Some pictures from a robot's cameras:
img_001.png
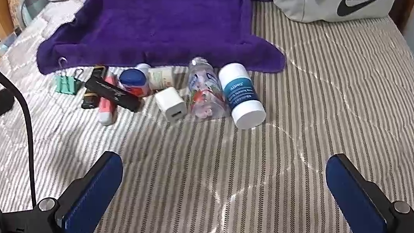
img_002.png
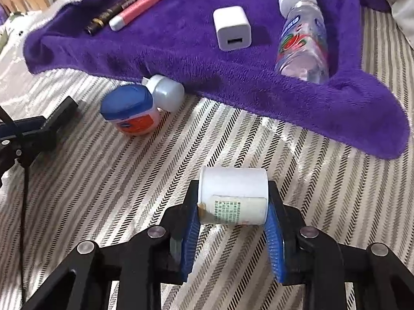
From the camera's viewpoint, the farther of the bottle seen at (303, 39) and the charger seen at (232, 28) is the charger.
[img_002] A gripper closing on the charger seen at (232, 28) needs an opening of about 2.7 cm.
